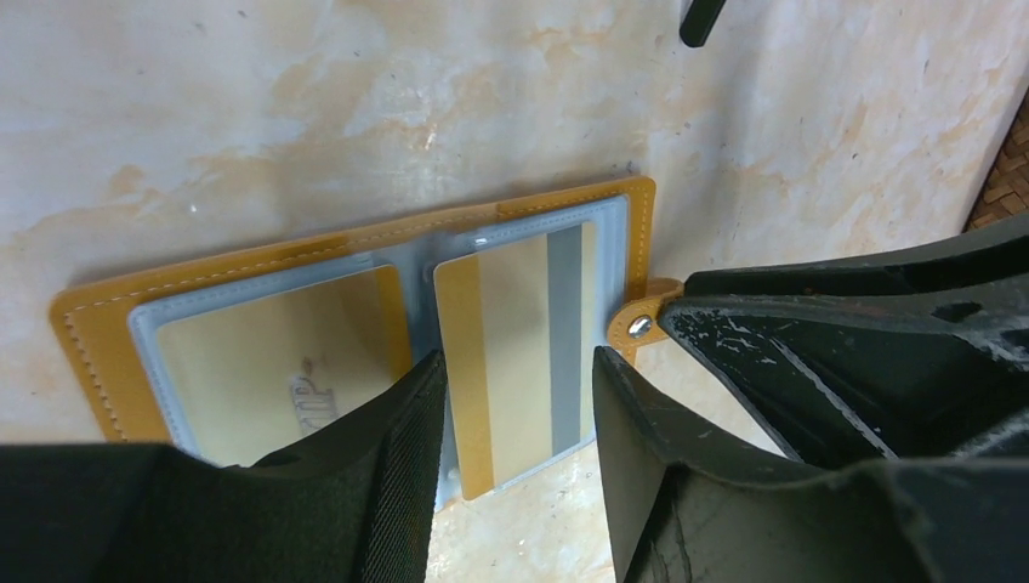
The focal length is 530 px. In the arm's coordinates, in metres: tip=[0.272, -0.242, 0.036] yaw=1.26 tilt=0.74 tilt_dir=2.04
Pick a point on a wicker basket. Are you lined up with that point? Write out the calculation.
Wicker basket: at (1001, 201)
Where the gripper would land, going straight down: (500, 342)
Gap right in the picture ≈ 0.376 m
Gap up in the picture ≈ 0.005 m
Picture right, in the arm's axes = (cos(yaw), sin(yaw)) = (cos(1.26), sin(1.26)) = (0.306, 0.952)
Picture up, in the arm's axes = (-sin(yaw), cos(yaw)) = (-0.952, 0.306)
Move = gap right × picture right + gap up × picture up = 0.376 × (0.306, 0.952) + 0.005 × (-0.952, 0.306) = (0.110, 0.359) m
New position = tip + move = (0.272, -0.242) + (0.110, 0.359) = (0.382, 0.117) m
Length of the move = √(0.110² + 0.359²) = 0.375 m
Lined up (within 0.02 m)? 0.375 ≥ 0.02, so no
